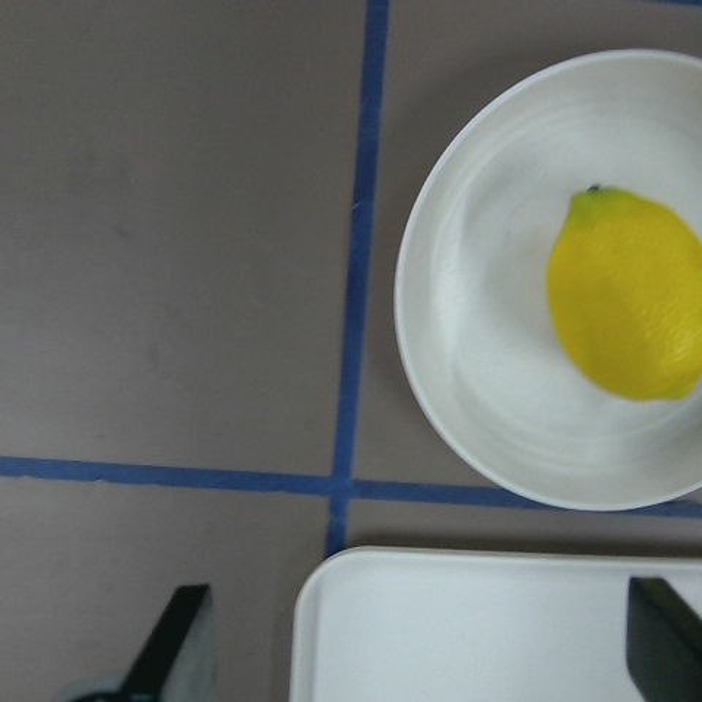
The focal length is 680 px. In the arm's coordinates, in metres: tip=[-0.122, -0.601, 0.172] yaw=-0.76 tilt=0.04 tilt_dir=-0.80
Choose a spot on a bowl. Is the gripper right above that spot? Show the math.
Bowl: pixel (663, 125)
Where the gripper would land: (376, 431)
Error right in the image ≈ 0.129 m
Error up in the image ≈ 0.138 m
Image right, in the arm's axes = (cos(yaw), sin(yaw)) = (cos(-0.76), sin(-0.76)) = (0.725, -0.689)
Image up, in the arm's axes = (-sin(yaw), cos(yaw)) = (0.689, 0.725)
Move = error right × image right + error up × image up = 0.129 × (0.725, -0.689) + 0.138 × (0.689, 0.725) = (0.189, 0.011) m
New position = tip + move = (-0.122, -0.601) + (0.189, 0.011) = (0.067, -0.590) m
Distance to move = √(0.189² + 0.011²) = 0.189 m
Lined up (within 0.02 m)? 0.189 ≥ 0.02, so no
